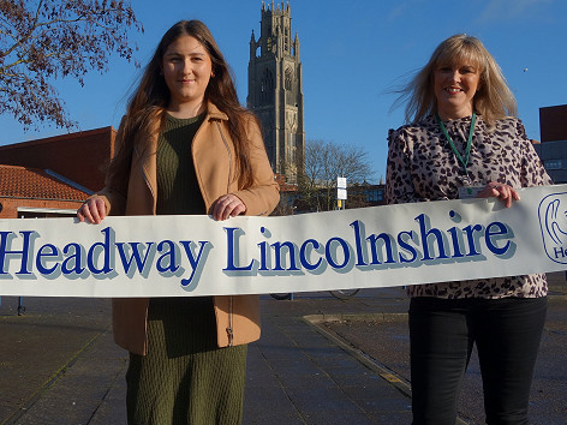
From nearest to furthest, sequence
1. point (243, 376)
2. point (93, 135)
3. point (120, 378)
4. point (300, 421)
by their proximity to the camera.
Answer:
point (243, 376) → point (300, 421) → point (120, 378) → point (93, 135)

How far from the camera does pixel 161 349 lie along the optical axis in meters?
2.37

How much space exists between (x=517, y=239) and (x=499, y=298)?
1.17 feet

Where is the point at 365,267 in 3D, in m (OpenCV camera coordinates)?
(0.37, 0.25, 2.82)

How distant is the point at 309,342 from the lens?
7.38m

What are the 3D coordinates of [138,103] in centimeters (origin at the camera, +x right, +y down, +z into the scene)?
(-63, -47, 264)

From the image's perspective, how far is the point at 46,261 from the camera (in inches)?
105

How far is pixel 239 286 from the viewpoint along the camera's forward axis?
100 inches

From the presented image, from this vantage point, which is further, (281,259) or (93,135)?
(93,135)

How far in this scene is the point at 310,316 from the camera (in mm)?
9843

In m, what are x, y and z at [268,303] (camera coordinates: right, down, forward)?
(-0.31, 1.84, 12.52)

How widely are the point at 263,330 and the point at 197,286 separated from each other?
609 cm

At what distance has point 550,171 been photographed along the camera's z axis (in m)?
70.2

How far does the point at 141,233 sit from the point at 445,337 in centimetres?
133

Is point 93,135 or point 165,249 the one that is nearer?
point 165,249

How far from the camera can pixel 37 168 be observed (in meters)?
34.4

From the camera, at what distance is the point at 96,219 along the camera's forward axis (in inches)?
101

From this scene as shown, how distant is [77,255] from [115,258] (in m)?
0.18

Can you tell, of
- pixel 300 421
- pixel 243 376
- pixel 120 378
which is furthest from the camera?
pixel 120 378

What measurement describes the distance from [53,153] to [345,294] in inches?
1037

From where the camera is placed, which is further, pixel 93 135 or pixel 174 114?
pixel 93 135

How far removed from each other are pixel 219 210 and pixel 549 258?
1.49 meters

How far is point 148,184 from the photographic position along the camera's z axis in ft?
8.10
